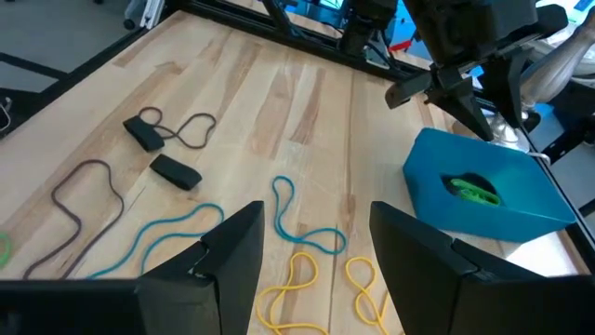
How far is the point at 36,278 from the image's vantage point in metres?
0.234

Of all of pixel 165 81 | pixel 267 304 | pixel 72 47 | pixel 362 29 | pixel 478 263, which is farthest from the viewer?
pixel 72 47

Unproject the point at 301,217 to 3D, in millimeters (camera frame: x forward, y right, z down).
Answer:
(341, 7, 58)

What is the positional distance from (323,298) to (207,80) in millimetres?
356

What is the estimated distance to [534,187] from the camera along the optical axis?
0.419 meters

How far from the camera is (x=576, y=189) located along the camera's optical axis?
2.018 m

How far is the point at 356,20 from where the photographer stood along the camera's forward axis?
1.925 ft

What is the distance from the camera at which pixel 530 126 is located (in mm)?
642

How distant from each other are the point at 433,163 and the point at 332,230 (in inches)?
5.87

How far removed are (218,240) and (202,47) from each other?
0.532 m

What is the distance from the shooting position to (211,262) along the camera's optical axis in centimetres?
6.3

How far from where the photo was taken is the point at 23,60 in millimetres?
1571

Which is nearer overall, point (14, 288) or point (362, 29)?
point (14, 288)

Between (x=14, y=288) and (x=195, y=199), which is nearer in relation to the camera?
(x=14, y=288)

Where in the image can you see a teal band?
[166,235]

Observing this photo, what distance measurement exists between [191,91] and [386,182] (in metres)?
0.307

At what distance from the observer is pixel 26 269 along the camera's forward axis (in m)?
0.236

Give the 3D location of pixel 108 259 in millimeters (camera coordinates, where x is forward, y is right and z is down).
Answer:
(257, -160, 80)
